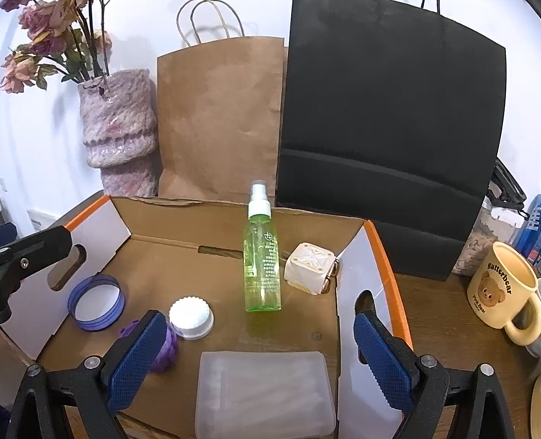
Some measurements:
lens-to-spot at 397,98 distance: 190 millimeters
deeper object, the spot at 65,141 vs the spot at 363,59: the spot at 65,141
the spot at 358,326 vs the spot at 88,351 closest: the spot at 358,326
